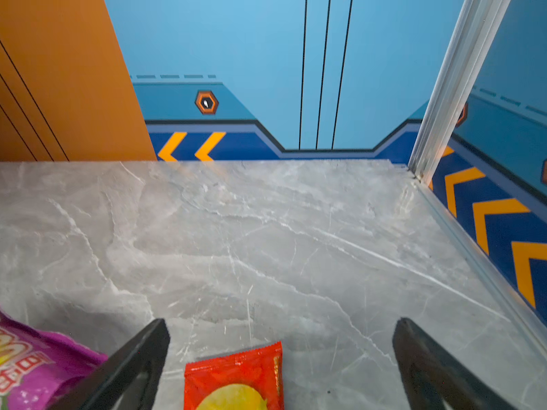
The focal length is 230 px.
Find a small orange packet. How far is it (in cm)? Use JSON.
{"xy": [237, 382], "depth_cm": 18.9}
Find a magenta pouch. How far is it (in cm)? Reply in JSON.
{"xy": [22, 365], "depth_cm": 15.6}
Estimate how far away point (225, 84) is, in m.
0.441
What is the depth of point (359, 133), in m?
0.492
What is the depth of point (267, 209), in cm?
37.7
